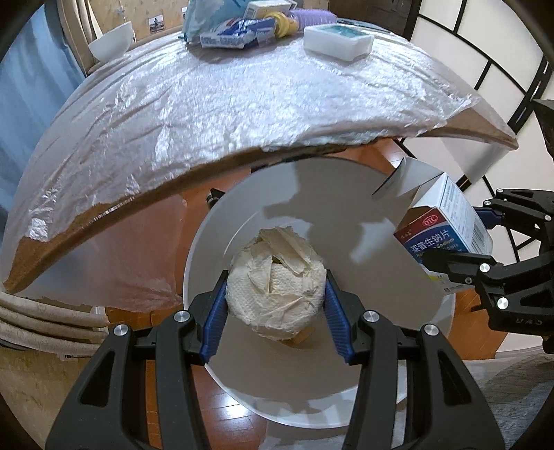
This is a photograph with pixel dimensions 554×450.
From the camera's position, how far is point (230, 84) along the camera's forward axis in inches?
4.50

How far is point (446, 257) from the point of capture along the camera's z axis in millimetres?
102

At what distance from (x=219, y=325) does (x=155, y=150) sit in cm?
8.8

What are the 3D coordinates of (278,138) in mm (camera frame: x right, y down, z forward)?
(2, -39, 90)

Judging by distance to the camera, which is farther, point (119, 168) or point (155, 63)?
point (155, 63)

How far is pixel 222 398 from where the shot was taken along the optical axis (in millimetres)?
589

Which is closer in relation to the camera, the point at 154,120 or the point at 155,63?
the point at 154,120

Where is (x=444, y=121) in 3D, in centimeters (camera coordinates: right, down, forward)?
(12.7, -7.8, 10.7)

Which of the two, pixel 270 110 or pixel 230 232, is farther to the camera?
pixel 230 232

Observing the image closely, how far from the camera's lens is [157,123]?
98 mm

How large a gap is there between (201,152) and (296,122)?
0.156ft

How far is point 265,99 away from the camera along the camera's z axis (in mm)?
104

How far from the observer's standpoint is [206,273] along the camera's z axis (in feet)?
0.594

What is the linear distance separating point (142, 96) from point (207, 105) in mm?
71

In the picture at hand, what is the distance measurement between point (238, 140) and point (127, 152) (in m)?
0.062

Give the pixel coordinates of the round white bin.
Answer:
(329, 386)

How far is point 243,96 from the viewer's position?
0.106m

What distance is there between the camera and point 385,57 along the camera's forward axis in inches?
6.26
